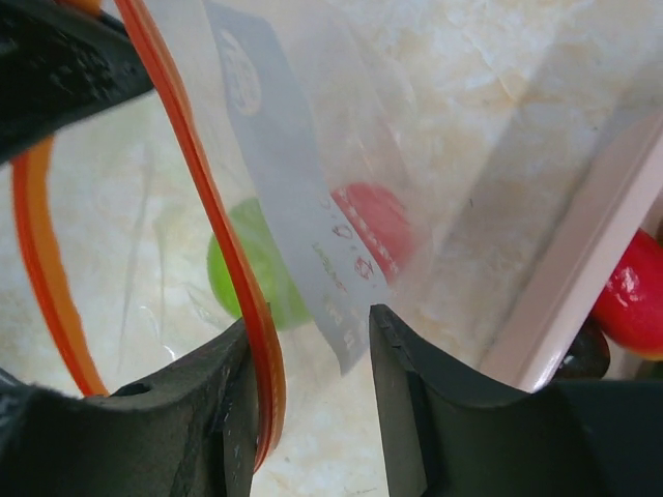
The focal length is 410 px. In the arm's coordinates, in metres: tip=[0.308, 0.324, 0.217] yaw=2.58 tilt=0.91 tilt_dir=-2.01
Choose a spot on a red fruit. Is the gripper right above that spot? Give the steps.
Red fruit: at (627, 310)
Going straight down, the gripper lands at: (358, 281)
Offset right in the picture ~ 0.181 m
Offset up in the picture ~ -0.013 m
Picture right, in the arm's axes = (cos(yaw), sin(yaw)) = (cos(2.58), sin(2.58)) = (-0.846, 0.533)
Picture up, in the arm's axes = (-sin(yaw), cos(yaw)) = (-0.533, -0.846)
Move = offset right * picture right + offset up * picture up = 0.181 * (-0.846, 0.533) + (-0.013) * (-0.533, -0.846) = (-0.146, 0.107) m
Goal = tip + move = (0.308, 0.324) + (-0.146, 0.107) = (0.162, 0.431) m
Length of the move = sqrt((-0.146)**2 + 0.107**2) = 0.181 m
Lined up (within 0.02 m)? 0.181 >= 0.02, so no
